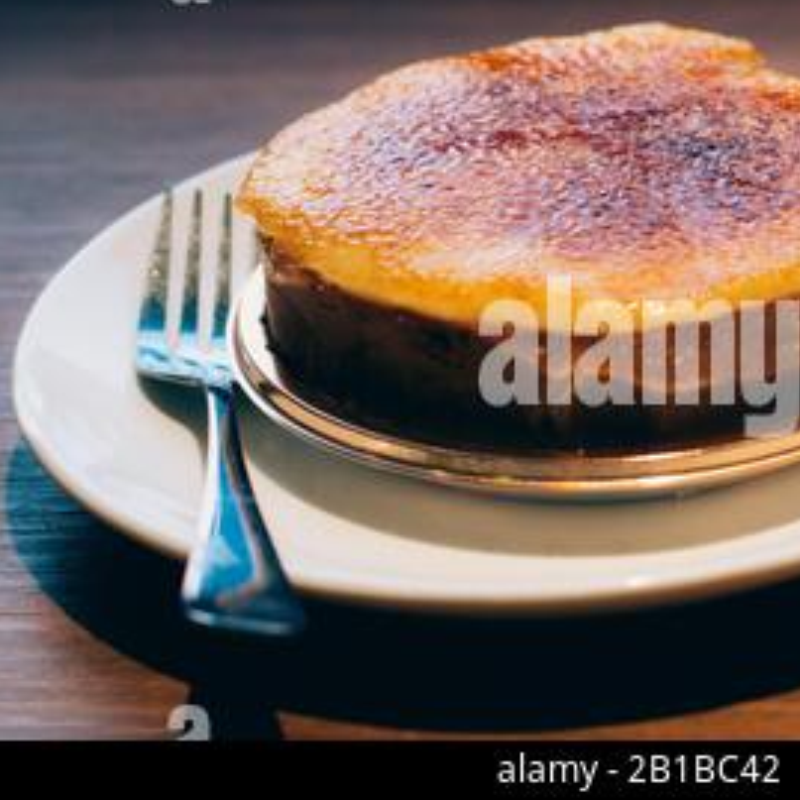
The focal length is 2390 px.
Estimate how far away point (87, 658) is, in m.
0.41
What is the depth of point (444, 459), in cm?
41.6
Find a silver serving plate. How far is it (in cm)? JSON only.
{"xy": [611, 465], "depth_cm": 41.1}
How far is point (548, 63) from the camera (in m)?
0.51
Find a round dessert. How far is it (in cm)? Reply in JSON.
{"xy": [590, 221], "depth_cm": 43.8}
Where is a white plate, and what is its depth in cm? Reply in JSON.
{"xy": [560, 536], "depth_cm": 41.3}
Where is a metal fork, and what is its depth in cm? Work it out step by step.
Pixel: (227, 495)
Edge pixels: (168, 191), (251, 631)
Size in the image = √((251 - 168)² + (631 - 191)²) = 448 px
Physical size ≈ 7.4 cm
Distance from the camera = focal length × physical size / size in the image = 2390 × 7.4 / 448 = 39.5 cm
